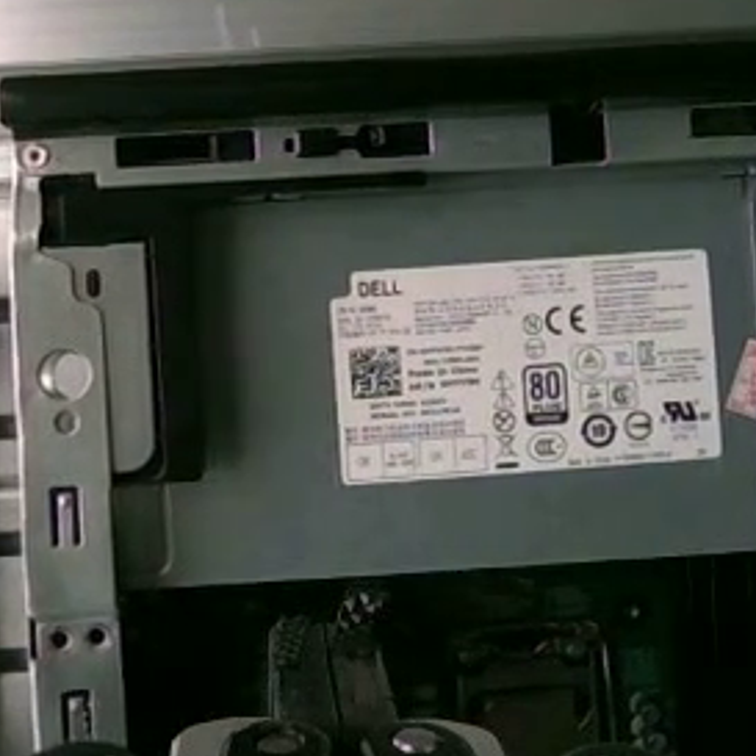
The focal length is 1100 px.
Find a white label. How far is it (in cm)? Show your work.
Location: (510, 364)
Endpoints: (335, 380), (713, 353)
Size in pixels = sqrt((713 - 335)^2 + (380 - 353)^2) = 379 px
Physical size: about 7.7 cm
Depth = focal length * physical size / size in pixels = 1100 * 7.7 / 379 = 22.3 cm
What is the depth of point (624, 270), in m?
0.221
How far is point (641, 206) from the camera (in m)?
0.222
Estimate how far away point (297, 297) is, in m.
0.220
